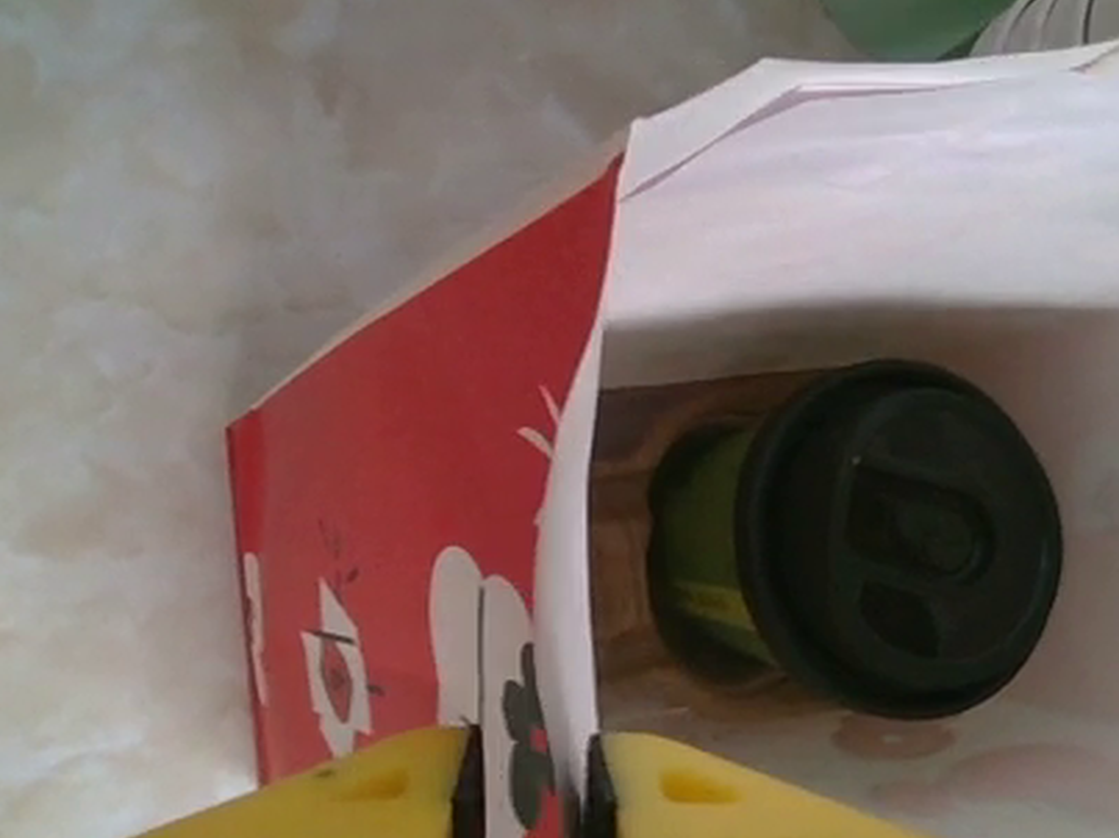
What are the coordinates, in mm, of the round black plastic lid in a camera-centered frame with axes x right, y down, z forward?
89, 38, 260
